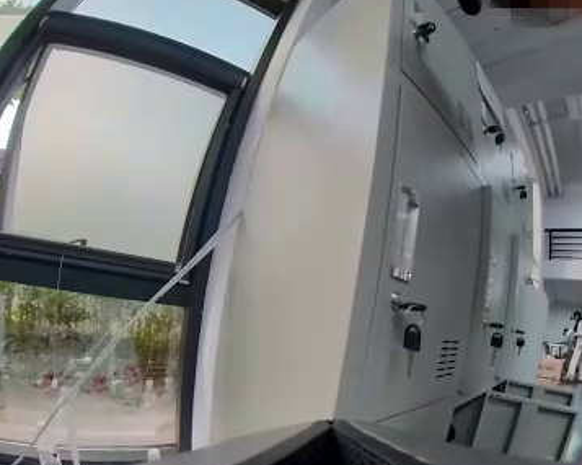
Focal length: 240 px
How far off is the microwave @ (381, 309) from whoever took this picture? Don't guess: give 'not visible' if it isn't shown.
not visible
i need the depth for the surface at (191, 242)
31.2 inches
